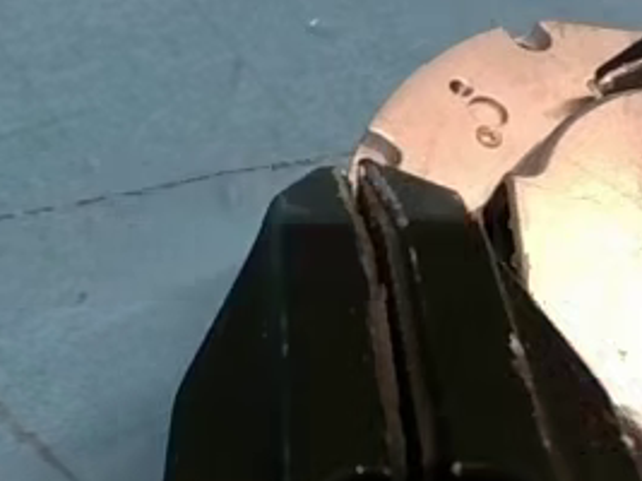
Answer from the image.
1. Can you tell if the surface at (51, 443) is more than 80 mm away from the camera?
yes
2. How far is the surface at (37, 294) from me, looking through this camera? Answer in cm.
Maybe 13.2 cm.
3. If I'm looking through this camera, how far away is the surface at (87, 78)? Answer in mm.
Approximately 159 mm.
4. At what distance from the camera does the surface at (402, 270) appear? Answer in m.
0.076 m, roughly.
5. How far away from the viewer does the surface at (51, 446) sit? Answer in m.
0.121 m.
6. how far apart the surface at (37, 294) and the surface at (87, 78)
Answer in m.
About 0.044 m.
